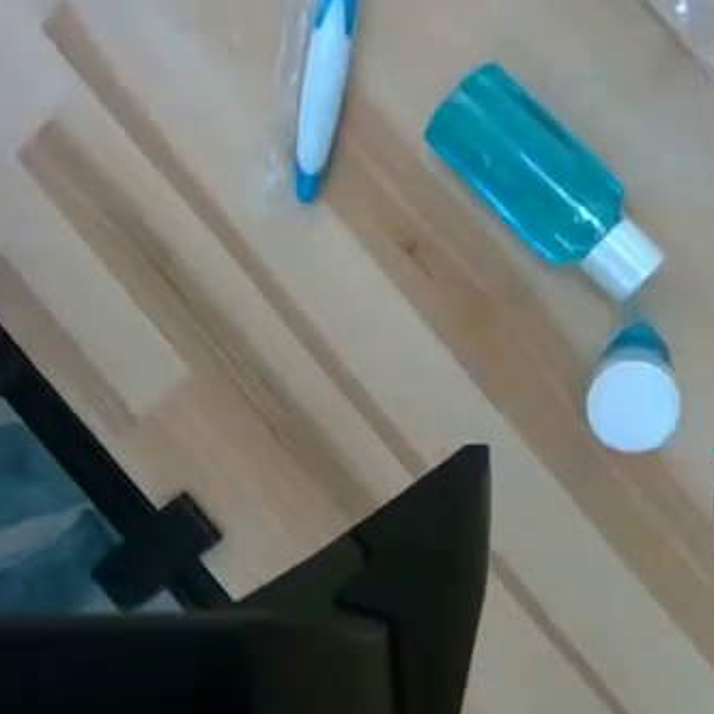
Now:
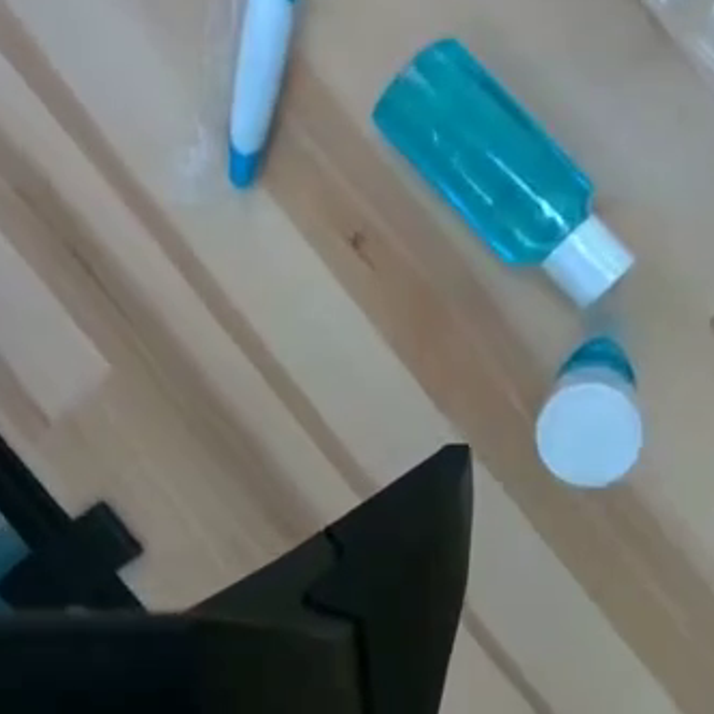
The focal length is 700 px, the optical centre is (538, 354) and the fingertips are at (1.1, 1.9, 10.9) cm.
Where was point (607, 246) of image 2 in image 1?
[639, 245]
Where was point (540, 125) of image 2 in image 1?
[576, 138]
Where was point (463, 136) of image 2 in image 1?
[507, 150]
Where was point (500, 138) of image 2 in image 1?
[540, 151]
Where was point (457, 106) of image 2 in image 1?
[501, 124]
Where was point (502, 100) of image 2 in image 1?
[541, 116]
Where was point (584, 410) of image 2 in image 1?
[628, 383]
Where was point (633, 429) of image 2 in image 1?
[672, 400]
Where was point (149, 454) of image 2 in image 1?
[226, 448]
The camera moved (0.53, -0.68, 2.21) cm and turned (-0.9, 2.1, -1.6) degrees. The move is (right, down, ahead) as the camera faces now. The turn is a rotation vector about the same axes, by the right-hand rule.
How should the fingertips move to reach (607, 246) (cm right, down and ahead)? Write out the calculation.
Same point in image 1: (639, 245)
Lens distortion: small
Without the rotation = (639, 245) rotated by (0.9, -2.1, 1.6) degrees = (616, 237)
Parallax in x = 616 - 607 = 9 px, too small to triangulate
Depth: about 21.0 cm
Right of the camera = (x - centre x) * depth / focal length = (607 - 538) * 21.0 / 700 = 2.1 cm
Down from the camera = (y - centre y) * depth / focal length = (246 - 354) * 21.0 / 700 = -3.2 cm
Offset = (right, down, depth) - fingertips = (2.1, -3.2, 21.0) - (1.1, 1.9, 10.9) = (1.0, -5.1, 10.1) cm
Between the fingers? no
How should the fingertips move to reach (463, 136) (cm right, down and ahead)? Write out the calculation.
Same point in image 1: (507, 150)
Lens distortion: small
Without the rotation = (507, 150) rotated by (0.9, -2.1, 1.6) degrees = (487, 136)
Parallax in x = 487 - 463 = 24 px
Pixels from centre = 487 - 538 = -51 px
Depth = (focal length * move right - pixels from centre * move ahead) / parallax = (700 * 0.53 - (-51) * 2.21) / 24 = (371 - (-112.71)) / 24 = 483.71 / 24 = 20.2 cm
Right of the camera = (x - centre x) * depth / focal length = (463 - 538) * 20.2 / 700 = -2.2 cm
Down from the camera = (y - centre y) * depth / focal length = (136 - 354) * 20.2 / 700 = -6.3 cm
Offset = (right, down, depth) - fingertips = (-2.2, -6.3, 20.2) - (1.1, 1.9, 10.9) = (-3.3, -8.2, 9.3) cm
Between the fingers? no
